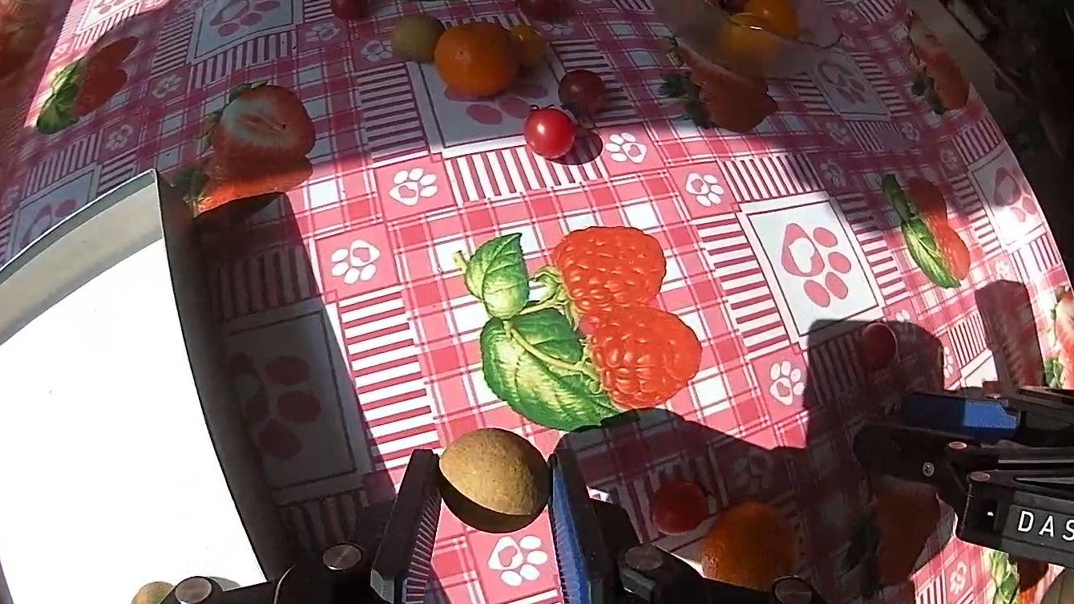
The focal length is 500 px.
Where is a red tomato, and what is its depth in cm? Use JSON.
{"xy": [549, 131], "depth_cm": 19.1}
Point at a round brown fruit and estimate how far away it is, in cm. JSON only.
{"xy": [415, 37], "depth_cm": 20.1}
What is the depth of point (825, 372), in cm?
18.5
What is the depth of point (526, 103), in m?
0.21
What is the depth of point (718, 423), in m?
0.18
